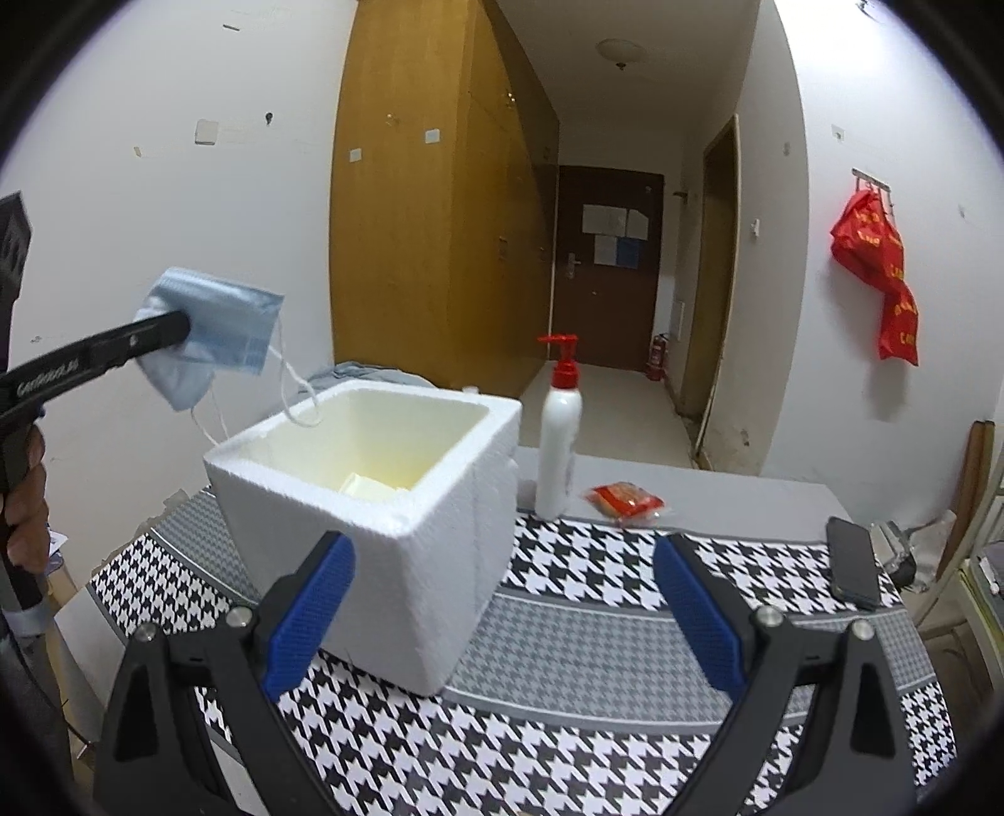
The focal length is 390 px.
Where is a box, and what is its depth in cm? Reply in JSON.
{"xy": [440, 540], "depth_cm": 18.3}
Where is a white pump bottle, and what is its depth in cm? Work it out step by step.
Location: (559, 452)
Endpoints: (540, 426), (579, 427)
Apparent size = sqrt((579 - 540)^2 + (427 - 426)^2) = 39 px
Physical size: about 3.9 cm
Depth = focal length * physical size / apparent size = 390 * 3.9 / 39 = 39.0 cm
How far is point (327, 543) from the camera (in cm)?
9.7
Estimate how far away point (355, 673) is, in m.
0.23
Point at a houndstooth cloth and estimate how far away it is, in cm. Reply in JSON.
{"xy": [597, 628], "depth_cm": 28.3}
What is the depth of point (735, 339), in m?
1.62
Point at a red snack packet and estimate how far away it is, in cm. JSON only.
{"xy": [625, 503], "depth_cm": 41.3}
